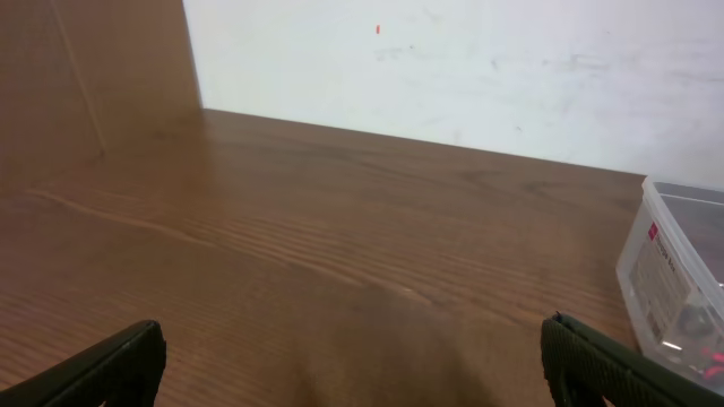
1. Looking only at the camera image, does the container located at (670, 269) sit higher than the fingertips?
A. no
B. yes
B. yes
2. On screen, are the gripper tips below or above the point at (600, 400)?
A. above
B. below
A. above
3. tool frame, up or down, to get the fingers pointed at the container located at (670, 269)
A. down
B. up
A. down
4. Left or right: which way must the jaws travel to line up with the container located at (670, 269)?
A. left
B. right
B. right
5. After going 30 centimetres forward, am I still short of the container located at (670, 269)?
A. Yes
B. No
B. No
